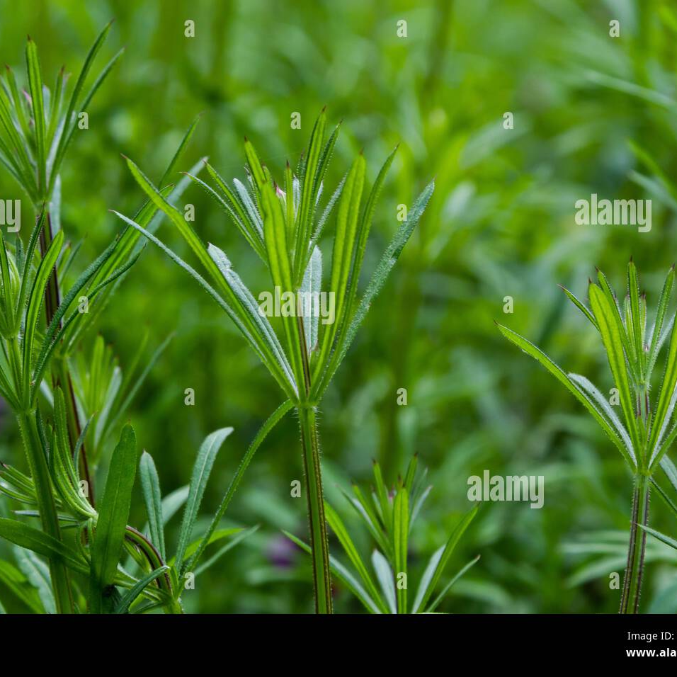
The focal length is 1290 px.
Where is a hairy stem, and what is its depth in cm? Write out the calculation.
Location: (64, 370)
Endpoints: (47, 216), (88, 503)
Apparent size = √((88 − 47)² + (503 − 216)²) = 290 px
Physical size ≈ 6.8 cm
Depth = focal length × physical size ÷ apparent size = 1290 × 6.8 ÷ 290 = 30.2 cm
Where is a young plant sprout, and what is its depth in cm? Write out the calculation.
Location: (297, 279)
Endpoints: (323, 110), (327, 611)
Apparent size = √((327 − 323)² + (611 − 110)²) = 501 px
Physical size ≈ 10.8 cm
Depth = focal length × physical size ÷ apparent size = 1290 × 10.8 ÷ 501 = 27.8 cm
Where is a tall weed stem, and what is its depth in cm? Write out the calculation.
Location: (315, 508)
Endpoints: (306, 404), (324, 612)
Apparent size = √((324 − 306)² + (612 − 404)²) = 209 px
Physical size ≈ 4.5 cm
Depth = focal length × physical size ÷ apparent size = 1290 × 4.5 ÷ 209 = 27.8 cm
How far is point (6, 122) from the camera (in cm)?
29.8
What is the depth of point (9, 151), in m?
0.303
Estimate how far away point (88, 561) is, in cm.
28.2
